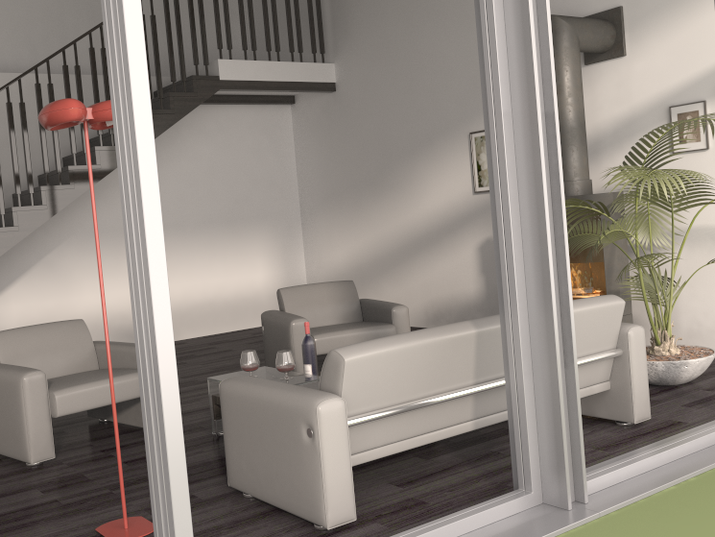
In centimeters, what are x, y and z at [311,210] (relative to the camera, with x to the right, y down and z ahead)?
(-57, -71, 1045)

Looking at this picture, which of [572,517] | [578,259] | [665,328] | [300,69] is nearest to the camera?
[572,517]

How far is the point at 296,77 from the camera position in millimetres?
9441

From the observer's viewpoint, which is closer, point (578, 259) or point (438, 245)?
point (578, 259)

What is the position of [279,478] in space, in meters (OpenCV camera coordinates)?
(-0.32, 0.87, 3.54)

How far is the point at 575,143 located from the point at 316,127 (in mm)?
4376

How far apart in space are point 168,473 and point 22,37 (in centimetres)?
855

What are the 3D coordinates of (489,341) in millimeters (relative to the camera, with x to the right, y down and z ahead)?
(596, 328, 3856)

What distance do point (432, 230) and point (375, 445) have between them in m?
5.28

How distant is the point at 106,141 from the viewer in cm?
857

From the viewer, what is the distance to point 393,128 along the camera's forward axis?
903 cm

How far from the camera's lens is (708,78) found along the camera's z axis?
6.16 metres

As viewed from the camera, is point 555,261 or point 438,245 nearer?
point 555,261

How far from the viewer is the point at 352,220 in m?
9.79

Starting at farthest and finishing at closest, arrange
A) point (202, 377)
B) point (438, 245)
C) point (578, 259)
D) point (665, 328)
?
point (438, 245) > point (202, 377) > point (578, 259) > point (665, 328)

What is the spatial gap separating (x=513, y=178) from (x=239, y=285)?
7.11 m

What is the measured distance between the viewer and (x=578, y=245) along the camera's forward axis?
20.9ft

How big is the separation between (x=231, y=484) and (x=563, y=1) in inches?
200

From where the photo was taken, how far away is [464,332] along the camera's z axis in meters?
3.74

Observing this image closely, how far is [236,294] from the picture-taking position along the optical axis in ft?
33.2

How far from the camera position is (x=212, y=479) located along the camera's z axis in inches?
165

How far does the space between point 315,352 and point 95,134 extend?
201 inches

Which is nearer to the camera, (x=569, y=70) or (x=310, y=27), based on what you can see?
(x=569, y=70)
